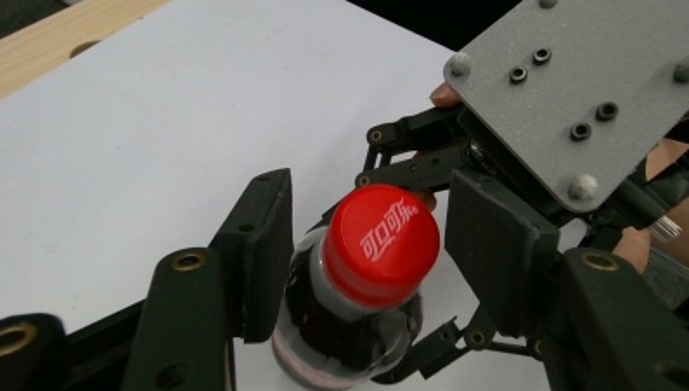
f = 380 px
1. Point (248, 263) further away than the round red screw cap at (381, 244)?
no
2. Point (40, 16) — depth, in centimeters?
119.0 cm
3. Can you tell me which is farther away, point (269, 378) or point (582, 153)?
point (269, 378)
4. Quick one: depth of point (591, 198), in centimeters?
9.6 cm
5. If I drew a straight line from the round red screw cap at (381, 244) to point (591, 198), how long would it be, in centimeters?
5.5 cm
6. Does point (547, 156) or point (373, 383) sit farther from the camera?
point (373, 383)
